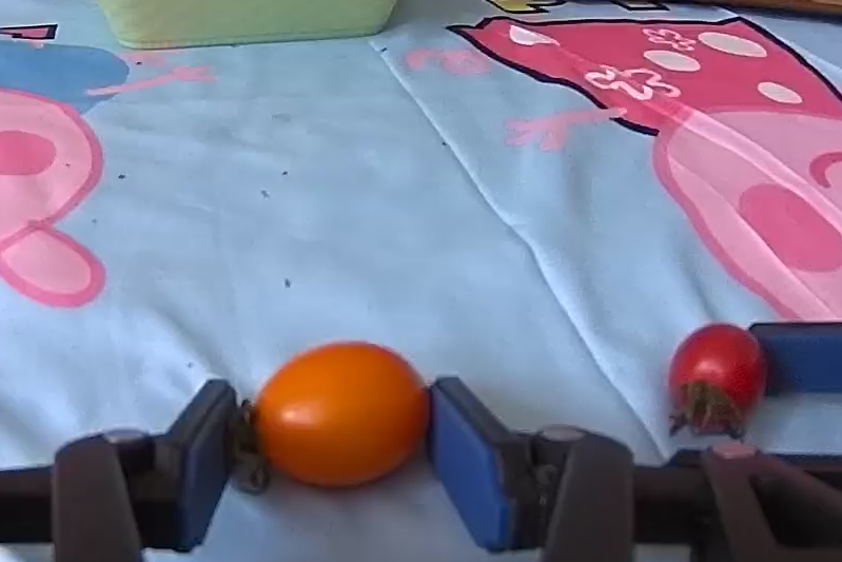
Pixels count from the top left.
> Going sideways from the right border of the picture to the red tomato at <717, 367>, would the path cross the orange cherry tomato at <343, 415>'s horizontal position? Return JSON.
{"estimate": "no"}
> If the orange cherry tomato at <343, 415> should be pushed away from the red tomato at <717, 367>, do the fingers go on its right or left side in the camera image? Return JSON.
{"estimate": "right"}
